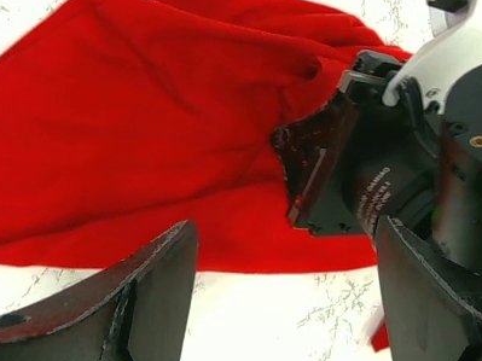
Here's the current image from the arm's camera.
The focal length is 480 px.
Question: How far away along the pointing direction is the red cloth @ column 122, row 123 from the gripper fingertips?
Answer: 11.9 cm.

Question: Sideways move to line up with the red cloth @ column 122, row 123, please.
Answer: Left by 9.6 cm.

